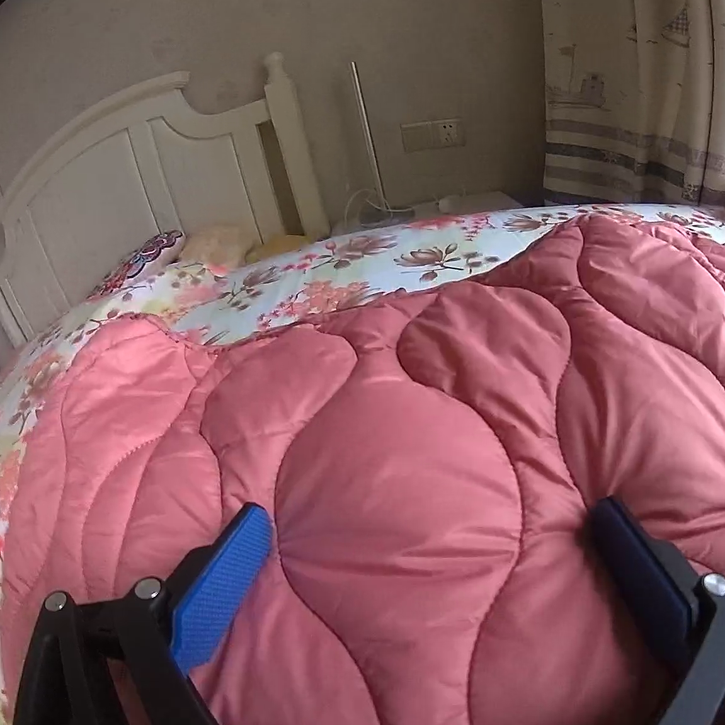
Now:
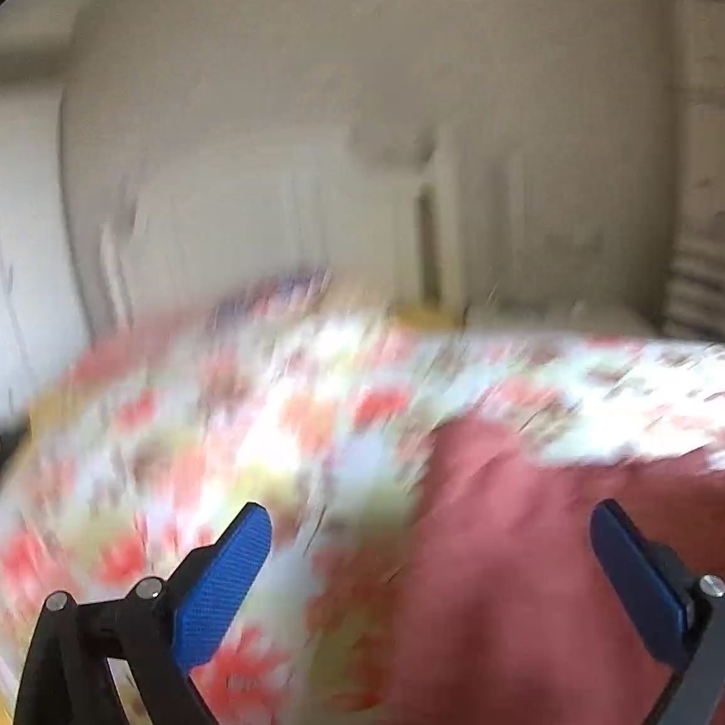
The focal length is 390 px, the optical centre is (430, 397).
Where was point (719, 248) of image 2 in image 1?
[592, 114]
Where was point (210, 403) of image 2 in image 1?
[28, 400]
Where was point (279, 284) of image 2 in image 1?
[133, 257]
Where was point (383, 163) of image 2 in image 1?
[219, 107]
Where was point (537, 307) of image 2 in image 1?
[403, 211]
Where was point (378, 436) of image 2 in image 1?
hidden
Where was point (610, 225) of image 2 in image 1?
[471, 114]
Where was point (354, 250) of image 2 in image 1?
[206, 201]
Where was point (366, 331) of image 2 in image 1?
[179, 278]
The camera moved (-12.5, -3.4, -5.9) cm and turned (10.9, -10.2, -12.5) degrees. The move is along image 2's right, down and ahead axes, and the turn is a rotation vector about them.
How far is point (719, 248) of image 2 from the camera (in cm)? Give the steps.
Match in image 1: (592, 114)
Lens distortion: too large to triangulate
Estimated depth ~ 72.7 cm
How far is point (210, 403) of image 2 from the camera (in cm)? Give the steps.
Match in image 1: (28, 400)
Lens distortion: too large to triangulate
Estimated depth ~ 35.4 cm
